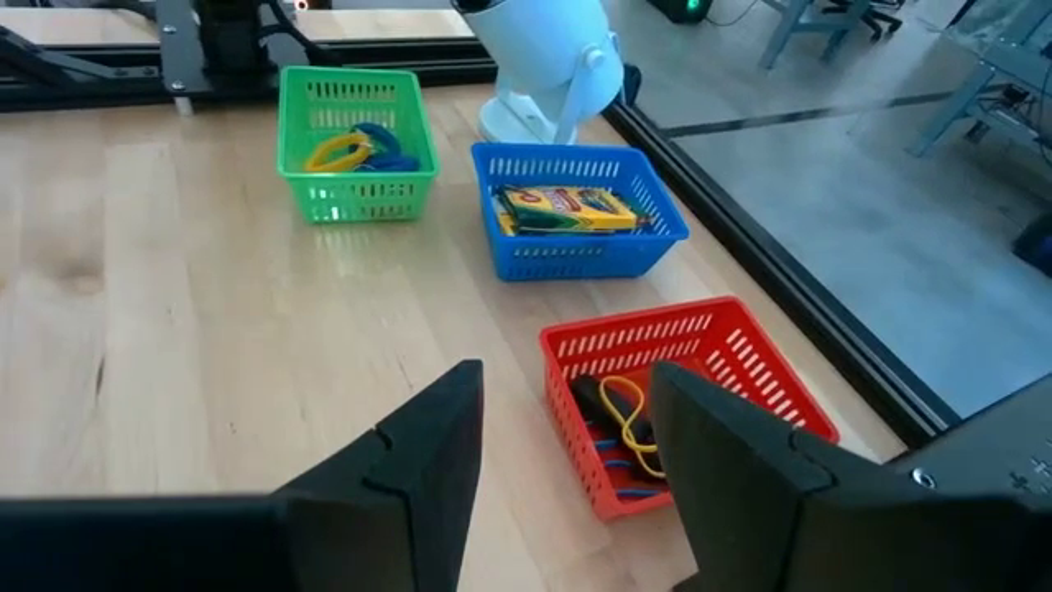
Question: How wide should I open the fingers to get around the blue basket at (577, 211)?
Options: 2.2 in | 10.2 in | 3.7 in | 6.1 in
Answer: 6.1 in

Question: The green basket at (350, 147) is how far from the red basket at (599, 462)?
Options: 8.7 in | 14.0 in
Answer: 14.0 in

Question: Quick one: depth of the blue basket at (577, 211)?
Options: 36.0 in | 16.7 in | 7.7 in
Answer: 16.7 in

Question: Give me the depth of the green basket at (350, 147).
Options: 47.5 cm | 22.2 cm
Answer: 47.5 cm

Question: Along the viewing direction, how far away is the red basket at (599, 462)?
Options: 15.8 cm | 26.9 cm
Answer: 26.9 cm

